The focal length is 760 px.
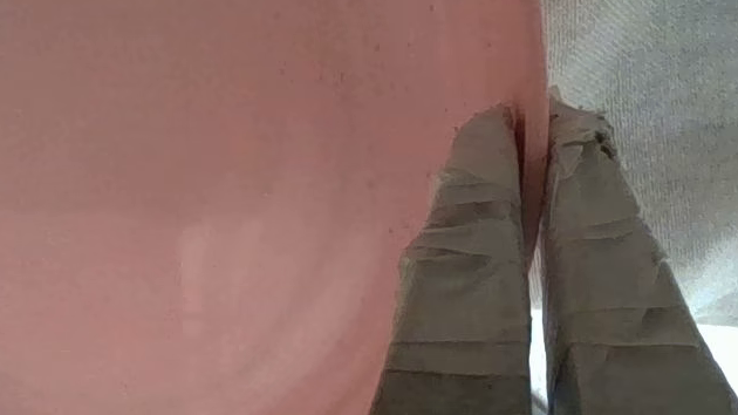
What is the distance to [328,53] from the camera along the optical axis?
0.540 ft

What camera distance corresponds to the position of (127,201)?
7.62 inches

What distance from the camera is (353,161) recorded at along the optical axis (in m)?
0.169

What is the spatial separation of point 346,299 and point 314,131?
3.9 cm

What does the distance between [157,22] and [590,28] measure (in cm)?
9.9

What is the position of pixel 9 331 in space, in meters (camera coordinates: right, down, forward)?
(-0.089, 0.031, 0.204)

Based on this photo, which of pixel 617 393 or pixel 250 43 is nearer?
pixel 617 393

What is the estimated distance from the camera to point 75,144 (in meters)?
0.193

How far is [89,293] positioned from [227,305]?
1.43 inches

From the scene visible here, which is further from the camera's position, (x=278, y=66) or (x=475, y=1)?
(x=278, y=66)

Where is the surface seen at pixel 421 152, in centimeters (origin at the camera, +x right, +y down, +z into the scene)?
(1.1, -1.1, 15.6)

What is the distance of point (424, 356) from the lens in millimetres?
84

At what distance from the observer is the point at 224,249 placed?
0.190 metres

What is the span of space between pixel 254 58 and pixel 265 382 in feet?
0.254

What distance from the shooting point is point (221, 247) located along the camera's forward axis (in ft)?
0.623

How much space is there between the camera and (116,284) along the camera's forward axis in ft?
0.651

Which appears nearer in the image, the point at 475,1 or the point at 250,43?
the point at 475,1

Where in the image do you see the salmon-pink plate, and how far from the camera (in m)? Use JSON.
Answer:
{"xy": [101, 130], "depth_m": 0.190}
